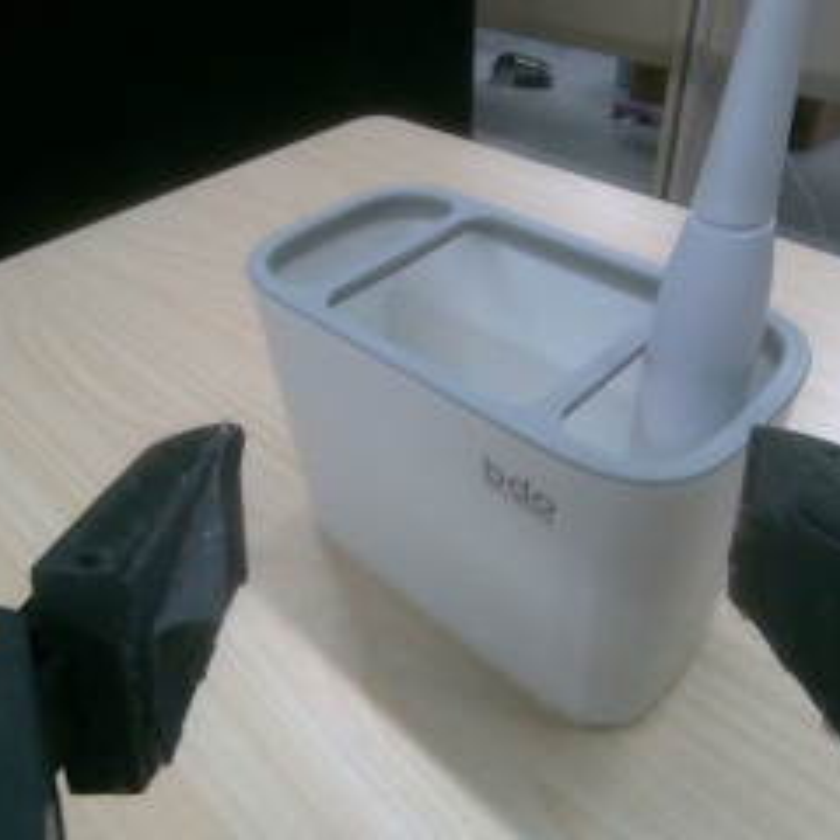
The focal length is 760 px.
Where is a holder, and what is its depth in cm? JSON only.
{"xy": [502, 460], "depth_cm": 17.3}
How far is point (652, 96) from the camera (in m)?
2.11
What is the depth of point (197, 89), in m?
0.98
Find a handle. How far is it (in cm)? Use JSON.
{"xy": [719, 229], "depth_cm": 15.0}
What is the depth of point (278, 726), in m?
0.24
